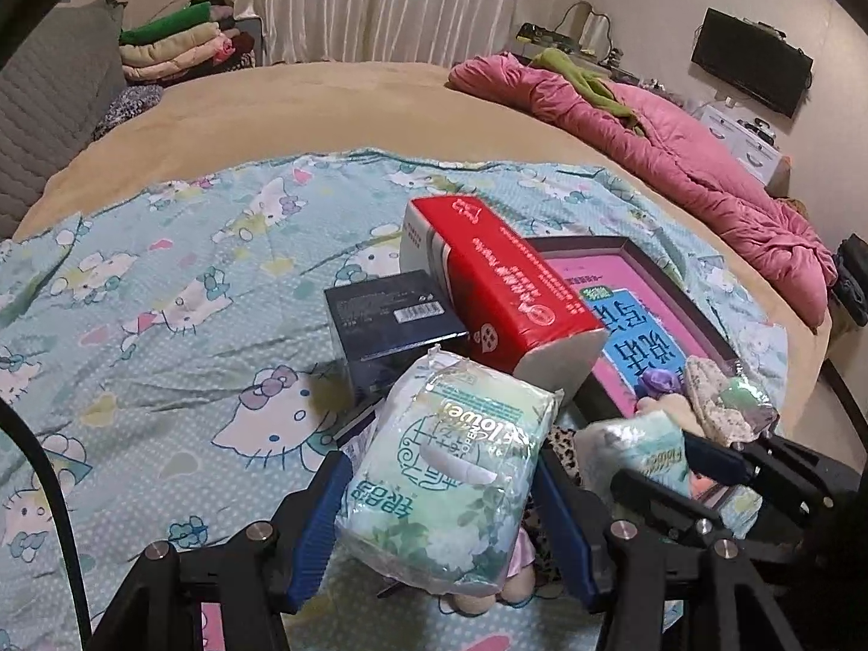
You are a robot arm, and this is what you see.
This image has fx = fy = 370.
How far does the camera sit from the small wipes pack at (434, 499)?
It's about 10.0 cm away.

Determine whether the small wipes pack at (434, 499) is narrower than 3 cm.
no

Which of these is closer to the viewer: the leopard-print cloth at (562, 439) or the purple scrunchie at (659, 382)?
The leopard-print cloth is nearer the lens.

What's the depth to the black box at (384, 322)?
Maybe 21.7 cm.

